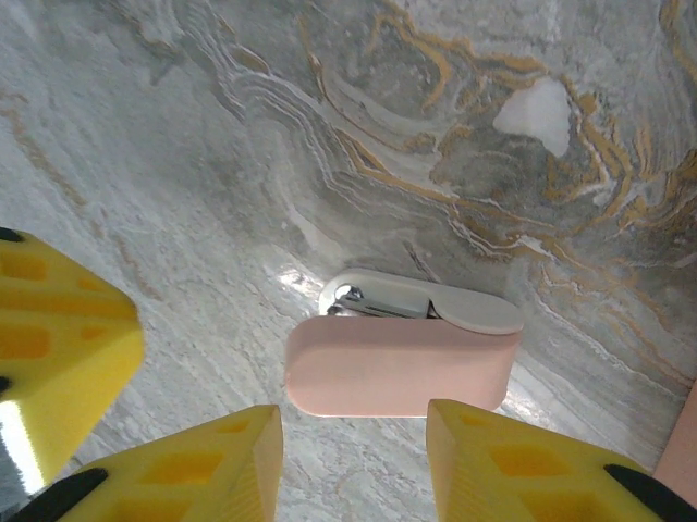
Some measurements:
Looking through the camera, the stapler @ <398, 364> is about 108 mm away.
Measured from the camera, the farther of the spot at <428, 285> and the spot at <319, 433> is the spot at <319, 433>.
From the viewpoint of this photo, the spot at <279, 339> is 170 mm away.
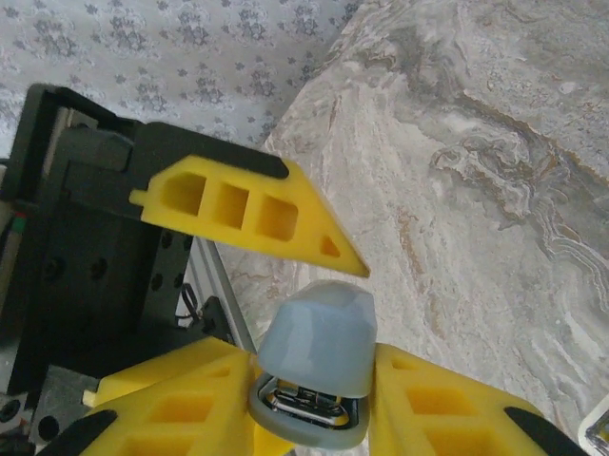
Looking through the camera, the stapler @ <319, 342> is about 79 mm away.
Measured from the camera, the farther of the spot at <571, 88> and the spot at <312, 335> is the spot at <571, 88>.
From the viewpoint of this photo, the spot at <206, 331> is 482 mm away.
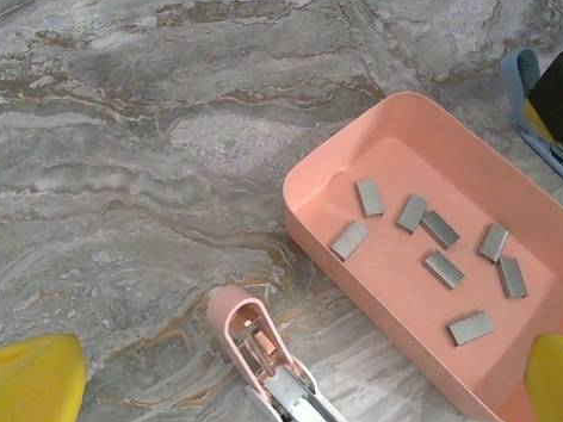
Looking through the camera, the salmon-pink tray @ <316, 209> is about 305 mm away.
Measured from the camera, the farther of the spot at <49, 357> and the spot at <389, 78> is the spot at <389, 78>.
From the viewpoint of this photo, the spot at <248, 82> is 350 mm away.
